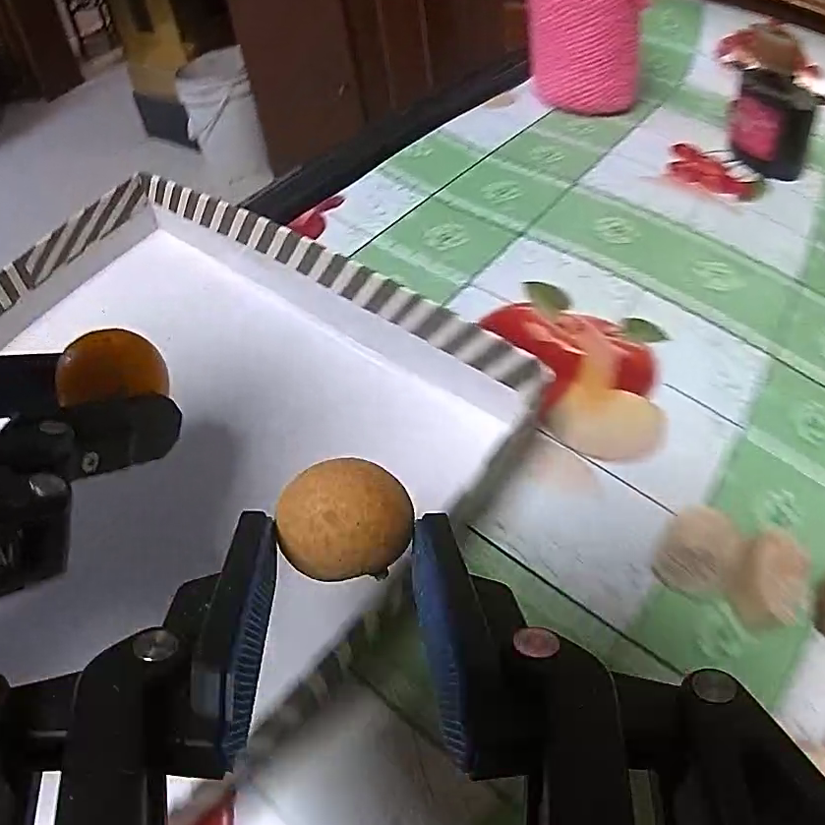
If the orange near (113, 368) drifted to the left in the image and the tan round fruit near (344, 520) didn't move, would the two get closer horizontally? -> no
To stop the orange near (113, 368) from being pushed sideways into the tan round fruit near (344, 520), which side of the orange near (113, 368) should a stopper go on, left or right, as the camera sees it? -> right
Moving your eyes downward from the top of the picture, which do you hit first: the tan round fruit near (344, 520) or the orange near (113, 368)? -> the orange
